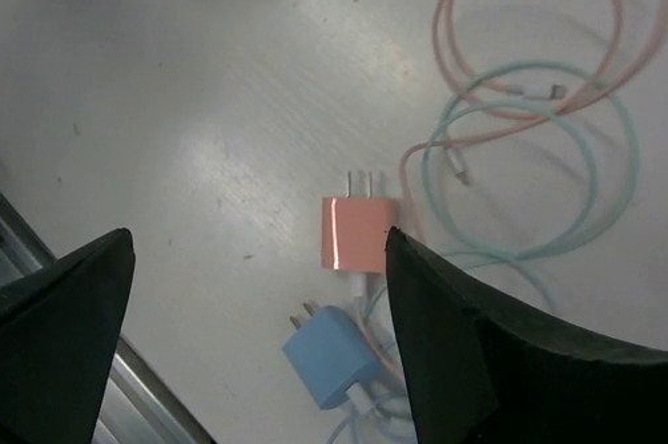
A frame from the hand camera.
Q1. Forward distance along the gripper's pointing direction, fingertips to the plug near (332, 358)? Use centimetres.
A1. Around 3.0 centimetres.

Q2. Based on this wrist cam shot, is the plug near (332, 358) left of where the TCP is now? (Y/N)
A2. N.

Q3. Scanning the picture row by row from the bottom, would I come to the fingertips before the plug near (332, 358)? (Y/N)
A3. N.

